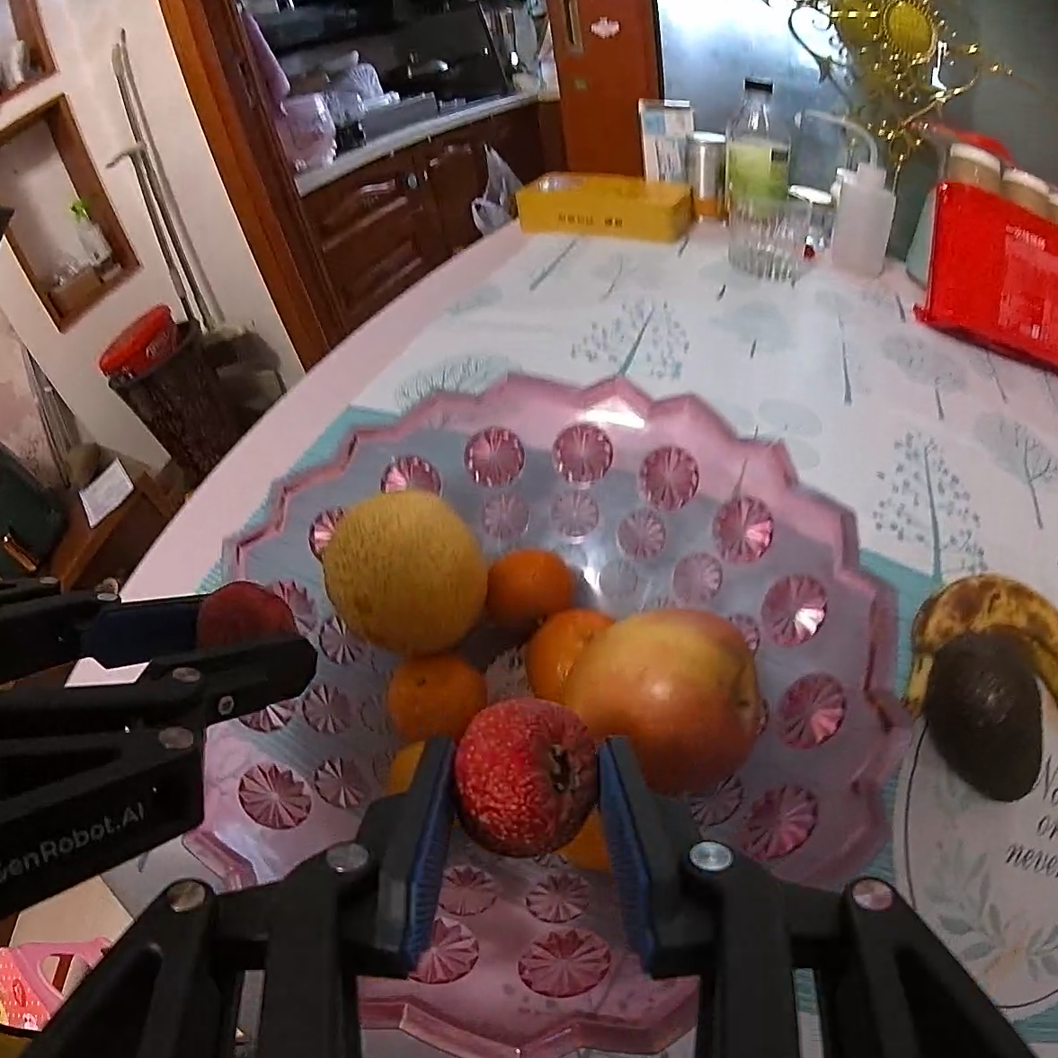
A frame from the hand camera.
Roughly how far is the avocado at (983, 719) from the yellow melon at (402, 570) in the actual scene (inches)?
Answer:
roughly 9.4 in
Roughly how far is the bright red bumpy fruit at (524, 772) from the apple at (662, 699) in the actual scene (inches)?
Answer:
roughly 2.6 in
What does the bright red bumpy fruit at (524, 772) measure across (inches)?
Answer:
About 1.2 in, judging by the image.
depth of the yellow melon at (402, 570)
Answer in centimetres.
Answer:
The camera is 18.6 cm from the yellow melon at (402, 570).
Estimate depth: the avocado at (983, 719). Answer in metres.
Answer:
That's 0.164 m.
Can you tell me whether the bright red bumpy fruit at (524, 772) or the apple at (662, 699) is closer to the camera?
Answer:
Going with the bright red bumpy fruit.
